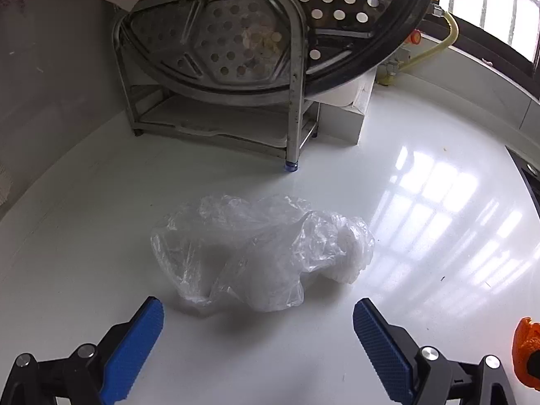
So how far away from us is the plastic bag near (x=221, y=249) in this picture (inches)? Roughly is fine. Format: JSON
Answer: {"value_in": 6}
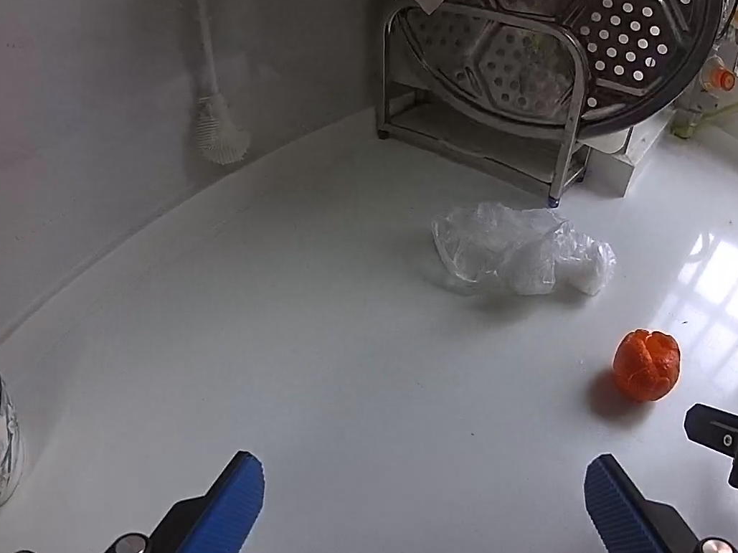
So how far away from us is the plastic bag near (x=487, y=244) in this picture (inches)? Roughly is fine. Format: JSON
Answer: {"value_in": 12}
